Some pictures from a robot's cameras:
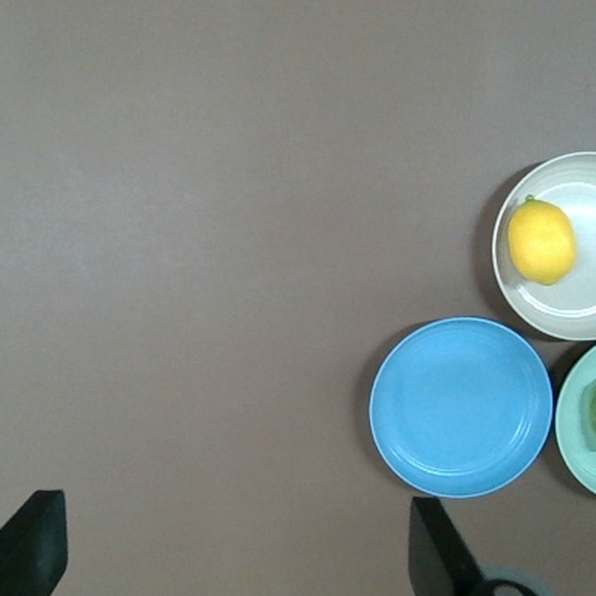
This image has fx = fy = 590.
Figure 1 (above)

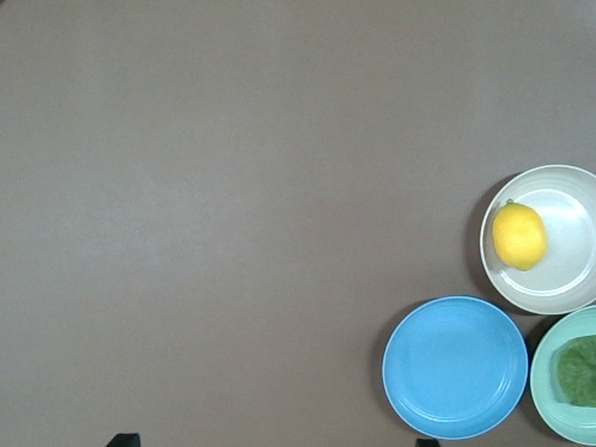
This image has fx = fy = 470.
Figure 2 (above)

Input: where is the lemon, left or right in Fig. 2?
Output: Right.
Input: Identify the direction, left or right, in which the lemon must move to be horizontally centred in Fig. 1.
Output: Left.
